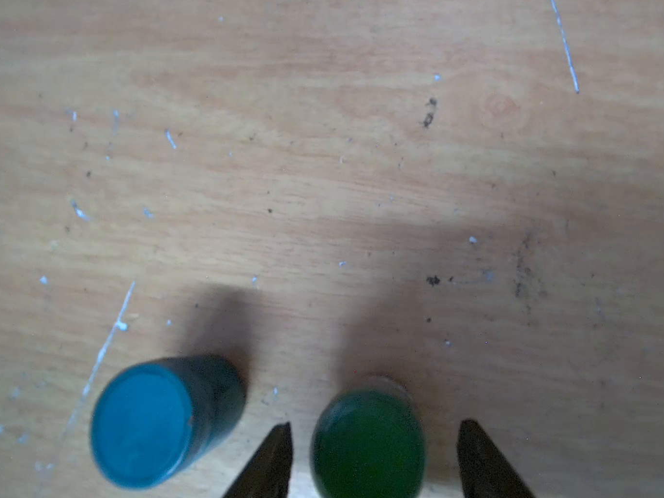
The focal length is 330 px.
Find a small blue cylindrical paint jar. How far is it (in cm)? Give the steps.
Position in the image: (172, 405)
Edge pixels: (134, 366), (193, 461)
Apparent size = sqrt((193 - 134)^2 + (461 - 366)^2) = 112 px
Real size: about 3.1 cm
Depth = focal length * real size / apparent size = 330 * 3.1 / 112 = 9.1 cm
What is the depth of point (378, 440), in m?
0.084
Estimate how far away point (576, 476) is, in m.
0.113
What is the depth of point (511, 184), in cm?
13.4
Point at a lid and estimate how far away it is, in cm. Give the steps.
Position in the image: (143, 413)
Edge pixels: (91, 425), (191, 425)
Apparent size = 191 - 91 = 100 px
Real size: about 2.9 cm
Depth = focal length * real size / apparent size = 330 * 2.9 / 100 = 9.6 cm
